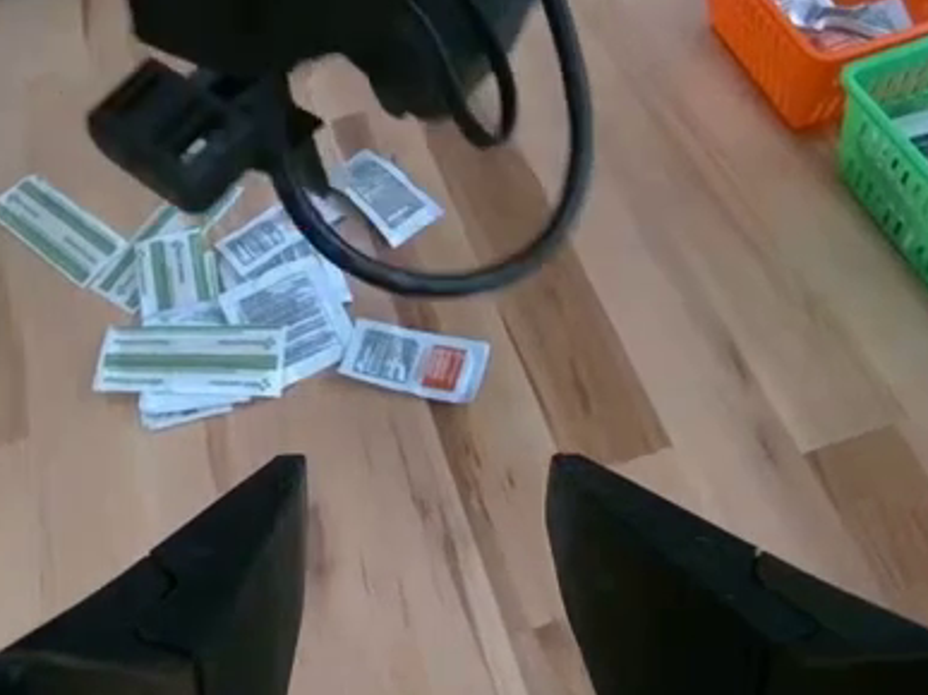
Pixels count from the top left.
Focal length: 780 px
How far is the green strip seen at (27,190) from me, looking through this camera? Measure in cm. From the lens, the green strip seen at (27,190) is about 43.8 cm away.
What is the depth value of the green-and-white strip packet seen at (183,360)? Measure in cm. The camera sees the green-and-white strip packet seen at (183,360) at a depth of 36.2 cm.
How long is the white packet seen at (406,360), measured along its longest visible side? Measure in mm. The estimated length of the white packet seen at (406,360) is 61 mm.
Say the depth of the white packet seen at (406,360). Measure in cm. The white packet seen at (406,360) appears at a camera distance of 34.8 cm.
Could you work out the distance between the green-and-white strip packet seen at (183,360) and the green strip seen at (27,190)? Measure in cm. The distance separating the green-and-white strip packet seen at (183,360) and the green strip seen at (27,190) is roughly 16.3 cm.
